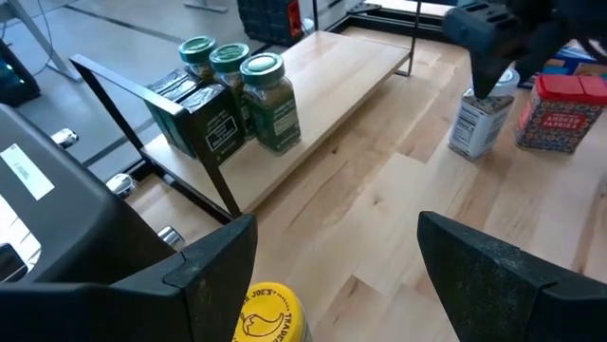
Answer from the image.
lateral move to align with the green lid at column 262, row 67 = left 5.4 cm
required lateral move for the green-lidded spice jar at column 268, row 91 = left
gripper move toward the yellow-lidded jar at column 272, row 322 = left 3.0 cm, then down 9.2 cm, then forward 4.6 cm
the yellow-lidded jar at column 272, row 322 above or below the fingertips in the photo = below
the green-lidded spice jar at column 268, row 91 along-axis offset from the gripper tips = 22.9 cm
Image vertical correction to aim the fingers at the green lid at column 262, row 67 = up
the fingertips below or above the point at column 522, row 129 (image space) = below
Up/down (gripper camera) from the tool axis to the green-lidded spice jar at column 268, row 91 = up
